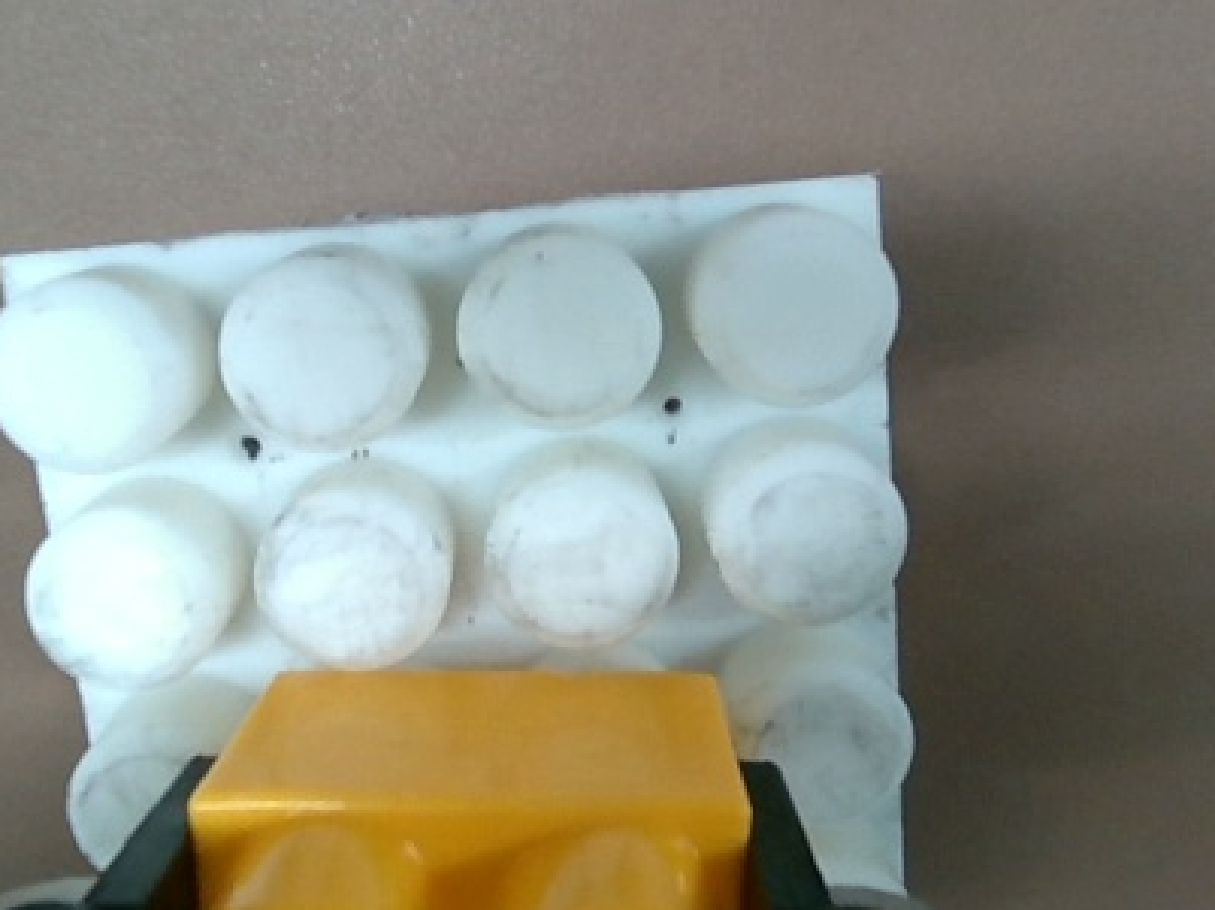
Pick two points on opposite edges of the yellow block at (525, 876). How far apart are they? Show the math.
Real size ≈ 6.1 cm
Opposite edges: (200, 876), (738, 876)
Size in pixels = 738 − 200 = 538 px
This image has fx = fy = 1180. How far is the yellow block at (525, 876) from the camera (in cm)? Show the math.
Depth = focal length × real size ÷ size in pixels = 1180 × 6.1 ÷ 538 = 13.4 cm
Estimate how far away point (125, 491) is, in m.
0.164
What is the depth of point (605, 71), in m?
0.170
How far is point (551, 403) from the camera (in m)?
0.155
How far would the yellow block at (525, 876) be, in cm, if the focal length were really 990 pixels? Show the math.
Depth = focal length × real size ÷ size in pixels = 990 × 6.1 ÷ 538 = 11.2 cm
